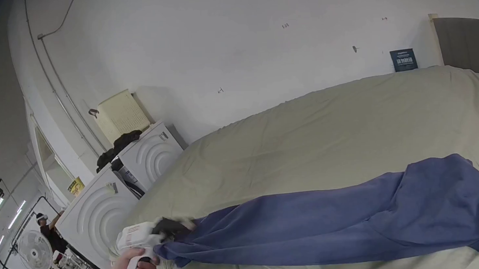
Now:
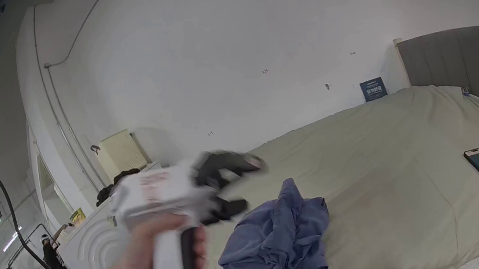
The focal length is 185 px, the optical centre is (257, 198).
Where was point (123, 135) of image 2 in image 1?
[123, 96]
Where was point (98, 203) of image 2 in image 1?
[98, 169]
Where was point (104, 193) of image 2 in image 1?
[103, 158]
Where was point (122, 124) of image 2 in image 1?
[122, 85]
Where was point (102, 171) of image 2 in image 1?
[101, 135]
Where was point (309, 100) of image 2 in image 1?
[332, 61]
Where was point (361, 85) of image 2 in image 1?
[391, 53]
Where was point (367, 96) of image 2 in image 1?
[396, 66]
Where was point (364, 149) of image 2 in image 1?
[408, 125]
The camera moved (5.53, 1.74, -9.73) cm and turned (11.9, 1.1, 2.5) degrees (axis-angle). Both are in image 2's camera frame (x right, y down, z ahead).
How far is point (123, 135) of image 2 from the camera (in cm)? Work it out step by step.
Match in image 1: (123, 96)
Lens distortion: too large to triangulate
Depth ≈ 148.0 cm
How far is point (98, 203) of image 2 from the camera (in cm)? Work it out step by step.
Match in image 1: (98, 169)
Lens distortion: too large to triangulate
Depth ≈ 131.7 cm
